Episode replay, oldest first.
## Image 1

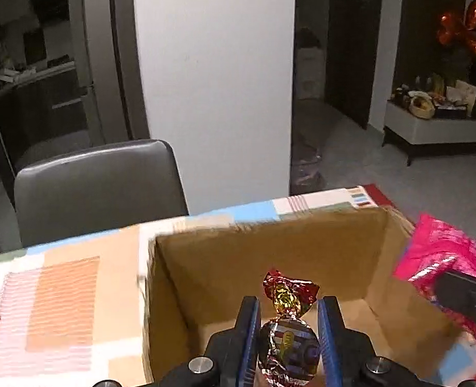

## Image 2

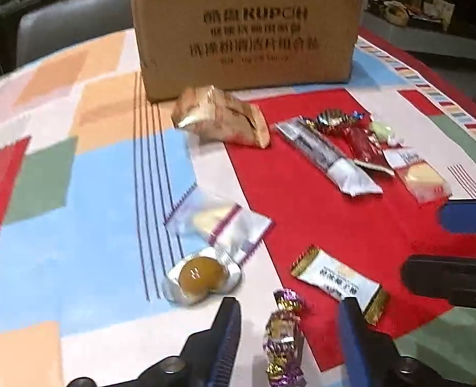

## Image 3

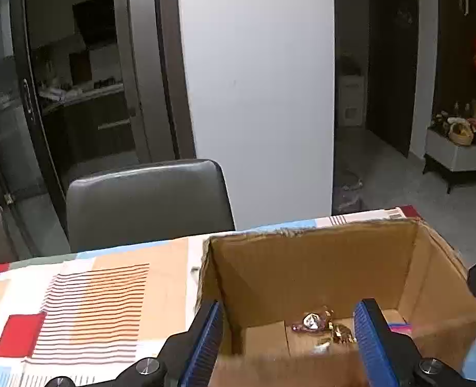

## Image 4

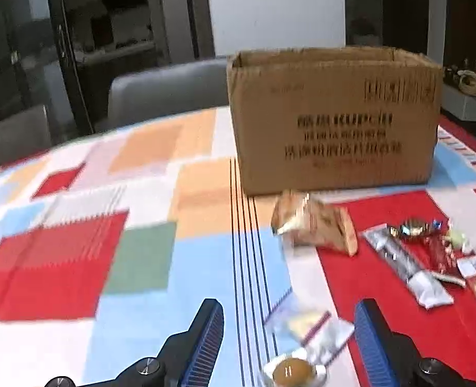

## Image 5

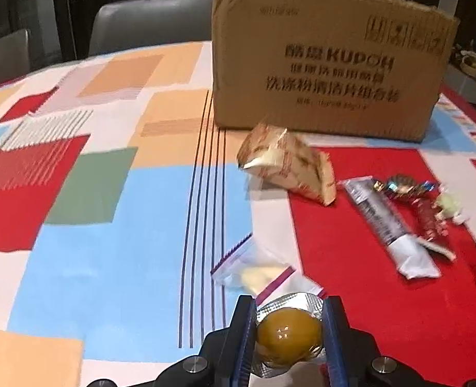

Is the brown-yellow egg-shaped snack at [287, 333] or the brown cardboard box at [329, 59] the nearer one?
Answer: the brown-yellow egg-shaped snack
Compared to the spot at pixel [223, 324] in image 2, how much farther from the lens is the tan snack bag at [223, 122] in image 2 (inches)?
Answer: 6.1 inches
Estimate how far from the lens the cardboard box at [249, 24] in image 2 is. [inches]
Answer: 11.2 inches
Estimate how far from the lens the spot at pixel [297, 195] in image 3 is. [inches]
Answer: 58.1 inches
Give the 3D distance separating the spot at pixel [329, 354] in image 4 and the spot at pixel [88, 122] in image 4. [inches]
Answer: 67.7 inches
